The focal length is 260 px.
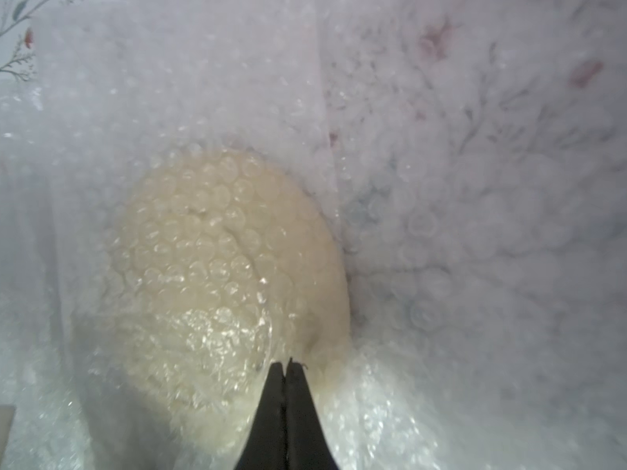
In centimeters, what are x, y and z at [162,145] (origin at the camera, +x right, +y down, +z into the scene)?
(-9.1, -5.0, 14.8)

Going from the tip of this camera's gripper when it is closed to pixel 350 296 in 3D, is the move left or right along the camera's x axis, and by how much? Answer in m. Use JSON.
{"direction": "right", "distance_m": 0.026}

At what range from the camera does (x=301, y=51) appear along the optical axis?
12.2cm

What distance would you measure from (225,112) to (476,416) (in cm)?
16.9

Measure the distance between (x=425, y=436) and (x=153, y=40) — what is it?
239 millimetres

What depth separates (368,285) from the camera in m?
0.119

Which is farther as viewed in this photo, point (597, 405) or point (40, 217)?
point (40, 217)

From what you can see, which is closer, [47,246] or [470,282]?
[470,282]

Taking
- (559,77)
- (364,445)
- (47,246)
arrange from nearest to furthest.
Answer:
(559,77) < (364,445) < (47,246)

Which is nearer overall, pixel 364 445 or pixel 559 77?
pixel 559 77

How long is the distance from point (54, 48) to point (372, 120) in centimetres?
25.2

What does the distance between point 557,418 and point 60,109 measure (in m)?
0.327

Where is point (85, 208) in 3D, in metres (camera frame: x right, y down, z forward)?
(-0.166, -0.018, 0.173)

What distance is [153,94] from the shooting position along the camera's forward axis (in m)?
0.150

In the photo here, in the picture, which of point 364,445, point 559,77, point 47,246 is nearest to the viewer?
point 559,77

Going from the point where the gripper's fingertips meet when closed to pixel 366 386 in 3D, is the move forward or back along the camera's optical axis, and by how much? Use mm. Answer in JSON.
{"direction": "forward", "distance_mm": 26}

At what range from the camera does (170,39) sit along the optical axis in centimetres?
14.5

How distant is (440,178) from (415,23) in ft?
0.193

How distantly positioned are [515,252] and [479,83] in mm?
60

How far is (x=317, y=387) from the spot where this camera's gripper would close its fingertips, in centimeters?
3.6

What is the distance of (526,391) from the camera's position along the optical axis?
0.104m

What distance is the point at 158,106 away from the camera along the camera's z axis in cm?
14.9

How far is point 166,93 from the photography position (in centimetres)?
14.7

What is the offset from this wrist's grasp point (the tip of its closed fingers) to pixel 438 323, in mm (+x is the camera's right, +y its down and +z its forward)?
(59, -16, 16)

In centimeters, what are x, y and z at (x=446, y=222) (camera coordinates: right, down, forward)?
(5.1, -0.5, 10.9)

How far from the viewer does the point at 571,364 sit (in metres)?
0.100

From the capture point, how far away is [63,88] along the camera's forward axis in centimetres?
17.9
